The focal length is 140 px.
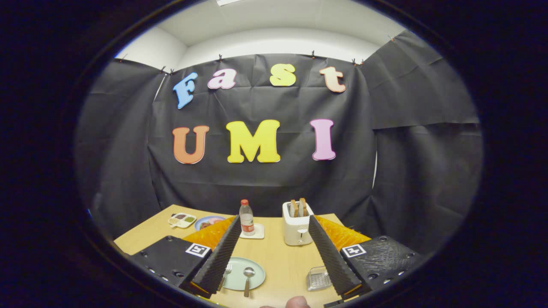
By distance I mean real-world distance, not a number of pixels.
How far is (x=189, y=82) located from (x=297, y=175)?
49.69 inches

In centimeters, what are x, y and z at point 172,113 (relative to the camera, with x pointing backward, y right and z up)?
(-82.7, -87.1, 40.7)

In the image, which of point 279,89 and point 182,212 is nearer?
point 182,212

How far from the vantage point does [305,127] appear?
86.7 centimetres

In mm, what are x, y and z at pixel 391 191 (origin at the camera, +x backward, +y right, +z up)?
(-587, 684, -247)

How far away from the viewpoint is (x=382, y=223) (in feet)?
1.90

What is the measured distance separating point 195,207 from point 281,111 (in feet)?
3.34

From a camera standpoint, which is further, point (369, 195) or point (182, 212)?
point (369, 195)

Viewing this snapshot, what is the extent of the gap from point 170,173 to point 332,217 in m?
1.19

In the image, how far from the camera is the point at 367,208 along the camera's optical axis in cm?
77.5

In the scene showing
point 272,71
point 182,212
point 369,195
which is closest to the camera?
point 182,212

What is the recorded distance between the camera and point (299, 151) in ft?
2.83

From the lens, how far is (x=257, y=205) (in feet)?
2.81

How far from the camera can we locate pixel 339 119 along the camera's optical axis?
834 millimetres

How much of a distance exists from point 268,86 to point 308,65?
43.2cm

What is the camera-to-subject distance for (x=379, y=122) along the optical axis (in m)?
0.72

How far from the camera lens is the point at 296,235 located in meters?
0.45

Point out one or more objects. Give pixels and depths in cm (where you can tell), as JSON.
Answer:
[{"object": "white toaster", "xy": [296, 224], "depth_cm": 44.6}, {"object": "blue plate", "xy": [207, 223]}, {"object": "pale green plate", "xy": [240, 275]}, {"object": "wooden table", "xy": [280, 261]}, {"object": "clear plastic bottle", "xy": [245, 218]}, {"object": "wire cutlery holder", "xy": [319, 278]}]
